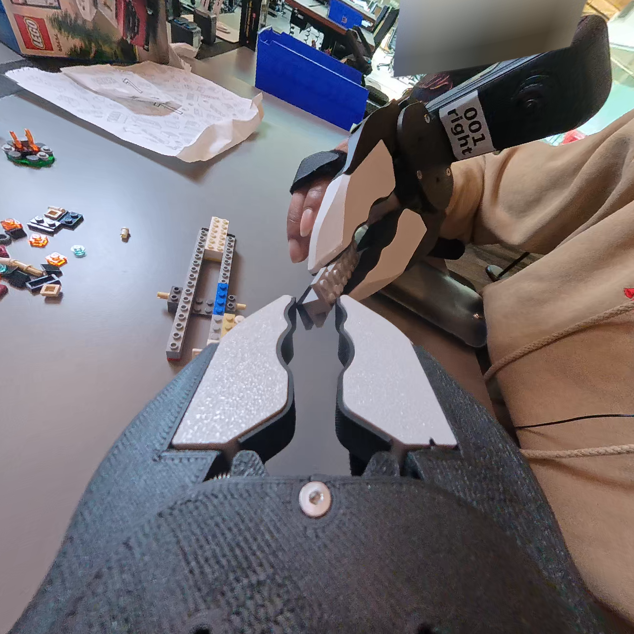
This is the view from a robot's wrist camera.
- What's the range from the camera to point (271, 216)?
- Roughly 0.323 m.
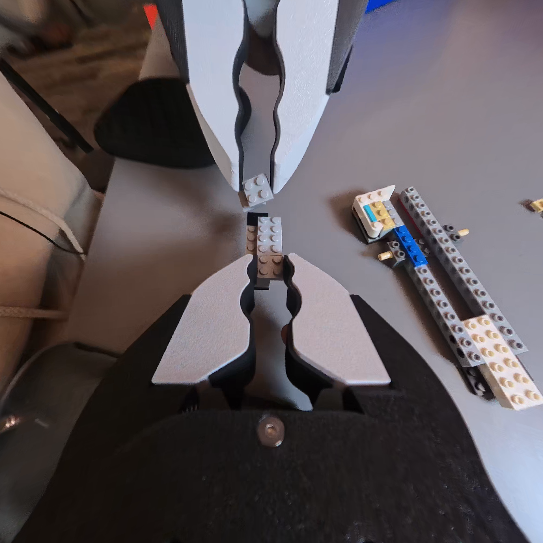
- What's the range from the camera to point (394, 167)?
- Roughly 0.206 m.
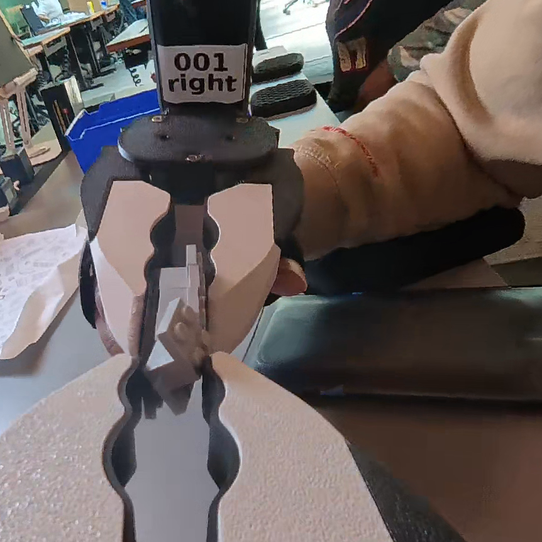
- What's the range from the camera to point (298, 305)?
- Roughly 0.390 m.
